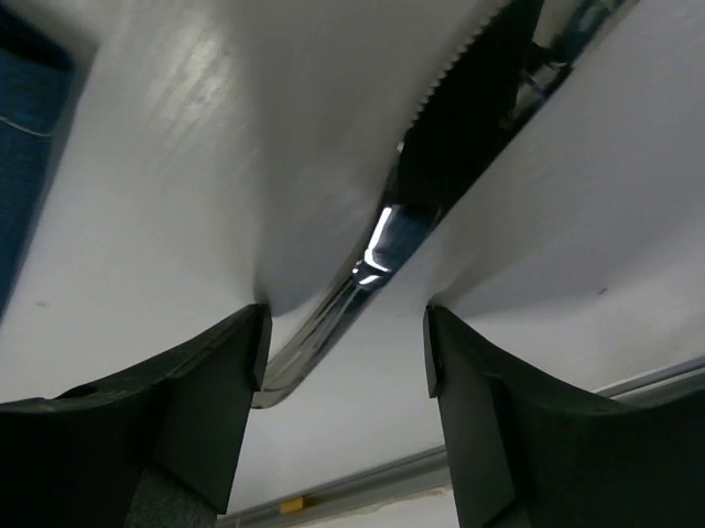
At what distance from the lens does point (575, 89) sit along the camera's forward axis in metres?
0.089

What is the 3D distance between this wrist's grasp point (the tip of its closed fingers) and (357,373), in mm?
42

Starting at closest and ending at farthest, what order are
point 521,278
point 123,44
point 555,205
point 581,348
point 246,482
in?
point 123,44
point 555,205
point 521,278
point 581,348
point 246,482

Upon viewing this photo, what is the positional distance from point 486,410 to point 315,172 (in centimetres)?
6.7

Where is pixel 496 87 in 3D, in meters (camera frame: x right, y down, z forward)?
(0.028, -0.036, 0.090)

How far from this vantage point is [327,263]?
13.3cm

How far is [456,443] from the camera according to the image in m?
0.111

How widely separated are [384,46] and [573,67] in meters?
0.038

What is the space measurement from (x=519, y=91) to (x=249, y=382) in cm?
11.0

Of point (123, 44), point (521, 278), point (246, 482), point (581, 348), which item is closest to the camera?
point (123, 44)

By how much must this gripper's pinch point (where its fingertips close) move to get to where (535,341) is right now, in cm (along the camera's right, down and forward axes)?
(6.9, 1.0, 0.8)

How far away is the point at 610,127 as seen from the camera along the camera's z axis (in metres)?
0.095

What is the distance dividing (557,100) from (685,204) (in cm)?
4.9

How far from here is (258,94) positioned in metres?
0.094

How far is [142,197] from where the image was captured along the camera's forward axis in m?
0.118

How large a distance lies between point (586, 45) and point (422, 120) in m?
0.035

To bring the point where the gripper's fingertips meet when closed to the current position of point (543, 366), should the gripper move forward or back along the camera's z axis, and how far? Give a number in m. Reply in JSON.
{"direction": "forward", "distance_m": 0.020}

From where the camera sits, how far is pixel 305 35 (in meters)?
0.085

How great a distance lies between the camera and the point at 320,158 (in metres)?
0.106

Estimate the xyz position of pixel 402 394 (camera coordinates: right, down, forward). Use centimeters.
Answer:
(1.8, 5.9, 19.2)

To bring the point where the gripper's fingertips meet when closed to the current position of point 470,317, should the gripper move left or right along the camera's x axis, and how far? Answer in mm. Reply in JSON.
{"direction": "right", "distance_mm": 43}

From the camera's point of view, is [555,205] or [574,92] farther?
[555,205]

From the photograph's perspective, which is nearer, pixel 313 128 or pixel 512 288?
pixel 313 128

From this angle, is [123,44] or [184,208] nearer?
[123,44]

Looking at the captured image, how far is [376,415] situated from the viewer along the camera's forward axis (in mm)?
209

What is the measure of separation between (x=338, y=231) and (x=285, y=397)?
107 millimetres

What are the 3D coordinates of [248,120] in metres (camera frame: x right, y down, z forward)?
(-0.026, -0.032, 0.099)
